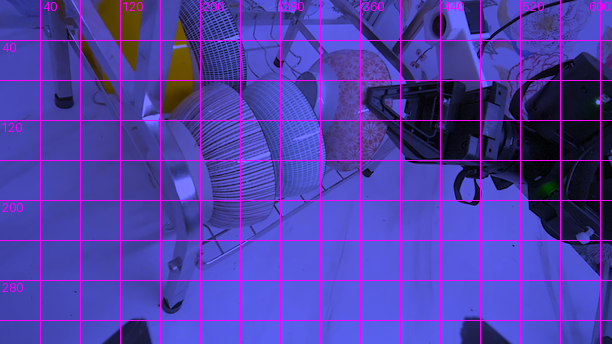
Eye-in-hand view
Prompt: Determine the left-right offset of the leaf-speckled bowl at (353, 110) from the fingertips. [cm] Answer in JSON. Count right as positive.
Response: {"right_cm": 4.4}

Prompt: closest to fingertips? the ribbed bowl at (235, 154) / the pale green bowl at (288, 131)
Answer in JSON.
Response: {"result": "ribbed bowl"}

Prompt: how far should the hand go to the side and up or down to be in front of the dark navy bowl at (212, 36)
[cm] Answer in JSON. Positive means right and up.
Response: {"right_cm": -8.0, "up_cm": 4.8}

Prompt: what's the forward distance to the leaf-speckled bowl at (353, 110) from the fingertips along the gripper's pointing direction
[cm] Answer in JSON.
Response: {"result_cm": 20.2}

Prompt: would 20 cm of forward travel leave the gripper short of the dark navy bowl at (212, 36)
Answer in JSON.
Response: {"result": true}

